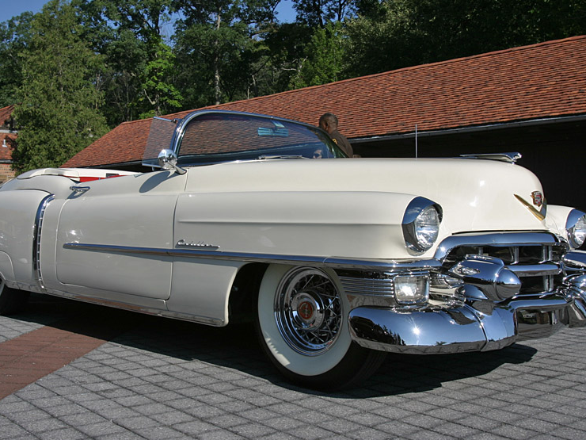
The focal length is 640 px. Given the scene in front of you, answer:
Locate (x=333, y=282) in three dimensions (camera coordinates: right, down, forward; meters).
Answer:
(0.21, 0.32, 3.27)

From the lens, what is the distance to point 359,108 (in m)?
17.6

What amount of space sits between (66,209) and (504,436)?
3.45 m

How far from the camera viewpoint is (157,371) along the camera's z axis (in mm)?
3874

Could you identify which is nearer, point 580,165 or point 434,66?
point 580,165

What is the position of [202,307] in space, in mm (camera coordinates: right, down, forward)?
(-529, 508, 3721)

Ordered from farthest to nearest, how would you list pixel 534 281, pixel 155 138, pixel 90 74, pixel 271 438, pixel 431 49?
pixel 90 74, pixel 431 49, pixel 155 138, pixel 534 281, pixel 271 438

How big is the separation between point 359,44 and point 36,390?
1136 inches

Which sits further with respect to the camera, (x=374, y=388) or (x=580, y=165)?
(x=580, y=165)

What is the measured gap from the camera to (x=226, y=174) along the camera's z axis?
3904mm

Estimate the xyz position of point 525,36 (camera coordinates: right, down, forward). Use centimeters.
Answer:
(900, -710, 2507)

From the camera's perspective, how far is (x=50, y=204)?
16.4 ft

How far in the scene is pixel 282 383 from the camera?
3.59 metres

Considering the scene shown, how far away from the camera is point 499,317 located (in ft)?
10.3

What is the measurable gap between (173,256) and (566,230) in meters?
2.45

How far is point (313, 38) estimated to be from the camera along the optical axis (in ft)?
131

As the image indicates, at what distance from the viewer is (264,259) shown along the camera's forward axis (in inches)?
135

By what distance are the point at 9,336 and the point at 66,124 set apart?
117 feet

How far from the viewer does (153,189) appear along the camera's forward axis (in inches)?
167

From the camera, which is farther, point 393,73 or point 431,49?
point 431,49

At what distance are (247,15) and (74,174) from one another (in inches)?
1777

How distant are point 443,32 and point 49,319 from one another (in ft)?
78.0

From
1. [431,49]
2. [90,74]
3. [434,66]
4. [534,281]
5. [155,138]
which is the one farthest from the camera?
[90,74]
